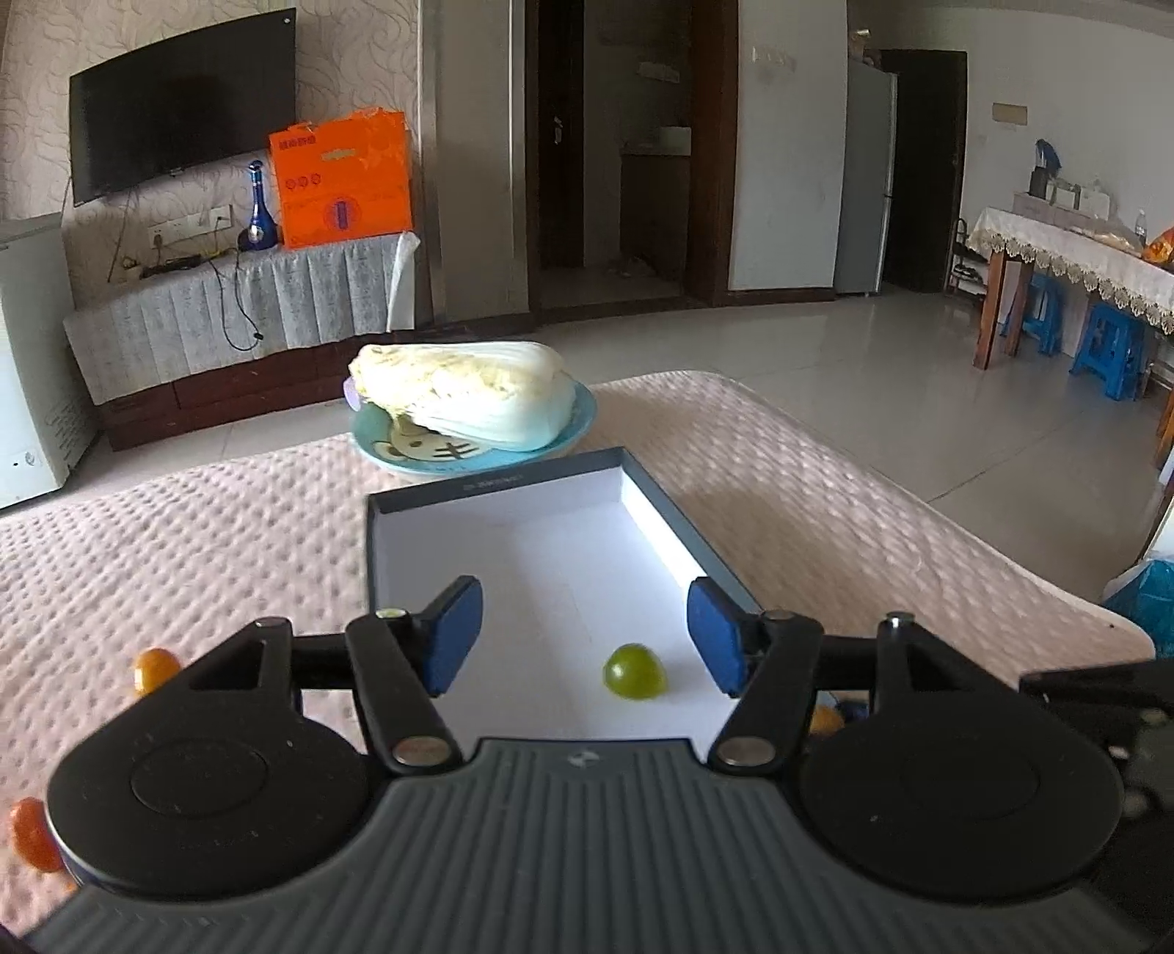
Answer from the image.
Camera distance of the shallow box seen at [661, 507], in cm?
32.5 cm

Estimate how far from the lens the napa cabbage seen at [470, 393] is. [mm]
403 mm

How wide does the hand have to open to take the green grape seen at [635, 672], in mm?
29 mm

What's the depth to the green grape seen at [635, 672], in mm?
237 mm

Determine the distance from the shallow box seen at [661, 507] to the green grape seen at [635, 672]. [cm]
11.4 cm

